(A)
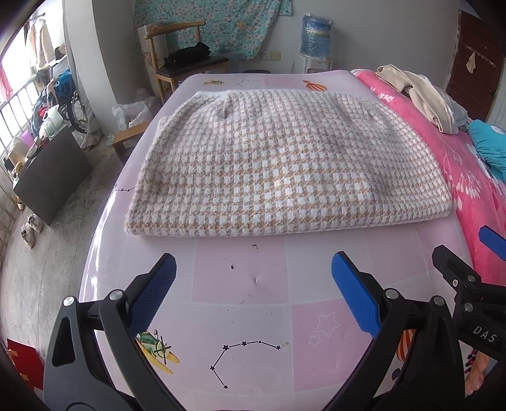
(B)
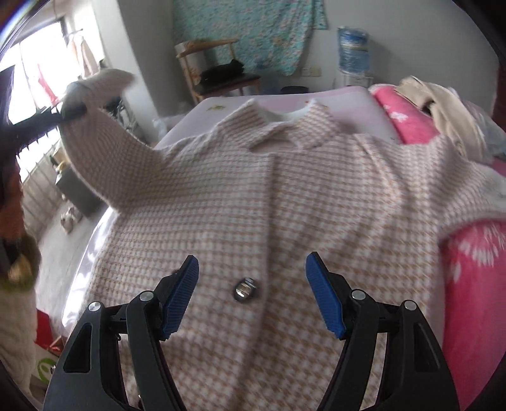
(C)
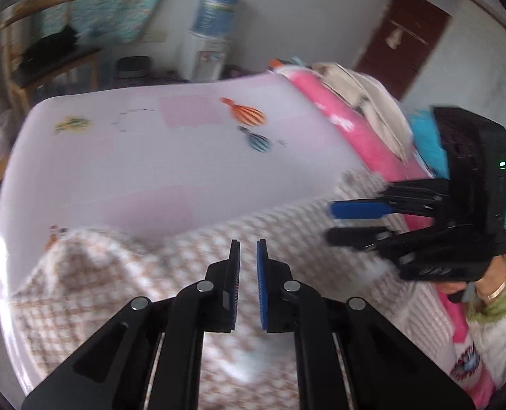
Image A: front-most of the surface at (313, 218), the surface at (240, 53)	The surface at (313, 218)
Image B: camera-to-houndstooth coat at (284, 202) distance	251 mm
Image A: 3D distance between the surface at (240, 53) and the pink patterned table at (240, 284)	1791 mm
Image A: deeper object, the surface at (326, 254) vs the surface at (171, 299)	The surface at (326, 254)
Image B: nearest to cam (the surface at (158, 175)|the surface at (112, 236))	The surface at (112, 236)
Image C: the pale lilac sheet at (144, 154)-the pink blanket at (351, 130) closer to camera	The pale lilac sheet
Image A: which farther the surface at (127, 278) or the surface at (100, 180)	The surface at (100, 180)
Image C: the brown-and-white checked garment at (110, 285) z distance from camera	120 mm
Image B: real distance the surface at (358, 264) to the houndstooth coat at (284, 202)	121 mm
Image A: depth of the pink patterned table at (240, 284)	180 mm
